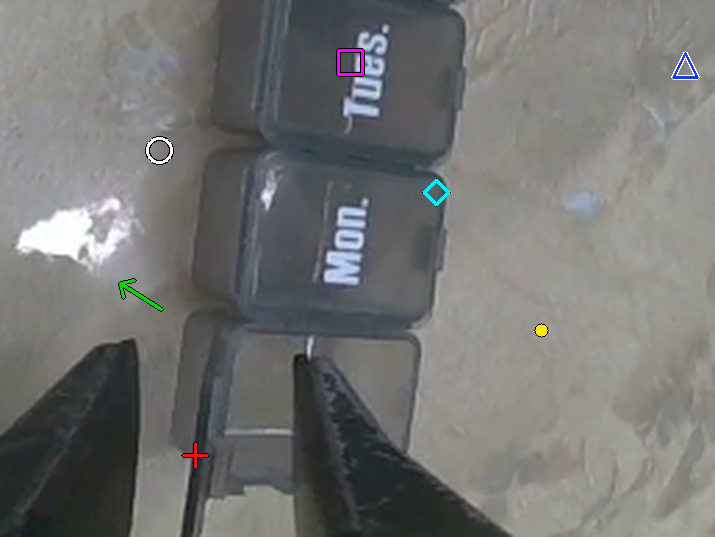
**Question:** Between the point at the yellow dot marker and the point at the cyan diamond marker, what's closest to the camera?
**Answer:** point at the cyan diamond marker

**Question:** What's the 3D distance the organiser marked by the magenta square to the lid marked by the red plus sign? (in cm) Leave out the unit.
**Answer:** 7.1

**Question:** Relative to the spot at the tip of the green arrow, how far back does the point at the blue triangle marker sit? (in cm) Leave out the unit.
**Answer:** 6.8

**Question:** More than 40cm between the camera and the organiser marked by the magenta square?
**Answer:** No.

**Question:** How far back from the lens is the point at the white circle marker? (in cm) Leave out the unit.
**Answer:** 18.5

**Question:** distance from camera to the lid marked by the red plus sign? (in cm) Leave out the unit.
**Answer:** 18.3

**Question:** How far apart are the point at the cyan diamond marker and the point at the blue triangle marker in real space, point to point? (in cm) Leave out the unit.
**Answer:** 9.4

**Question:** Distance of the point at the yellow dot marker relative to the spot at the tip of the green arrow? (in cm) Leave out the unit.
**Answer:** 9.8

